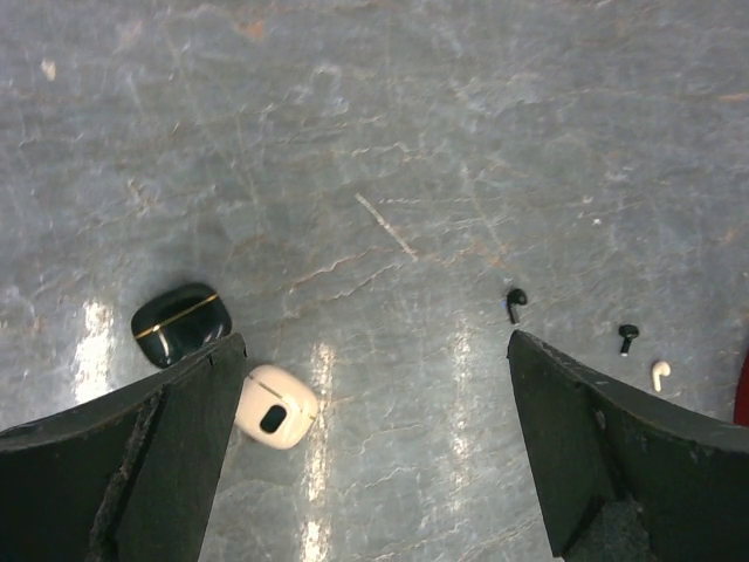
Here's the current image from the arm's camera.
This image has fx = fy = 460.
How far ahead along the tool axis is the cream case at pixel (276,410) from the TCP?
4.1 centimetres.
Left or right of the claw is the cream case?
Left.
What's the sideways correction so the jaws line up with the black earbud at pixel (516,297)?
11.7 centimetres to the right.
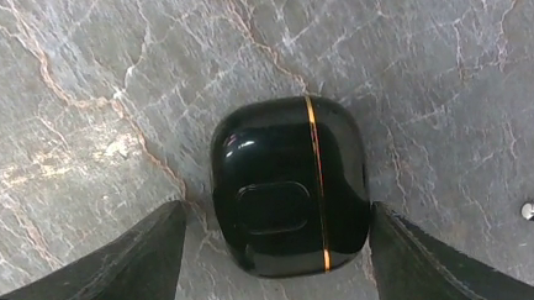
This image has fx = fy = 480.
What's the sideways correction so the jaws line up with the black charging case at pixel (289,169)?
0.4 centimetres to the right.
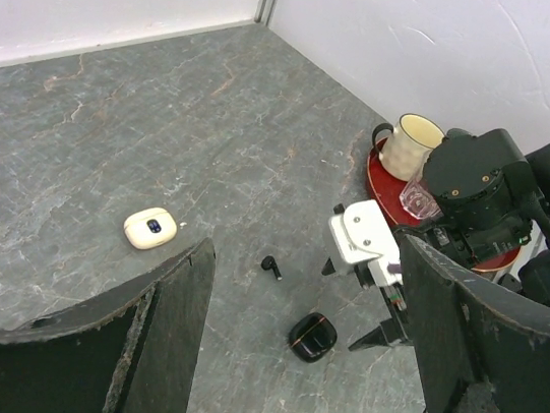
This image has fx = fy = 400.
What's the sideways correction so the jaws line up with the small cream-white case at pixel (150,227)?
17.7 centimetres to the left.
